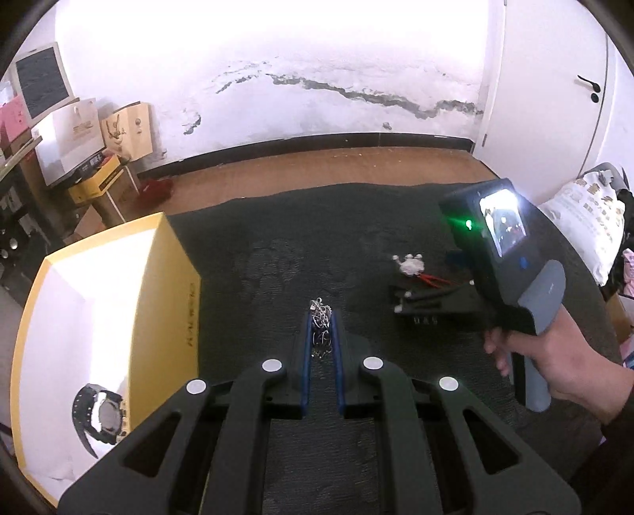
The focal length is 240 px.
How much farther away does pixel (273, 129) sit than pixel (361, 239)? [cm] About 99.5 cm further away.
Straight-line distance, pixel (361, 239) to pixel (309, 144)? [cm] Somewhere around 130.1 cm.
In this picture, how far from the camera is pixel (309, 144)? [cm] About 141.9 cm from the camera.
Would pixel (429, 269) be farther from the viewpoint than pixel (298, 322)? yes
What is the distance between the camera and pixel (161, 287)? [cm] It's roughly 17.4 cm from the lens.
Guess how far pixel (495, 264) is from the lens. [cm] About 13.0 cm from the camera.
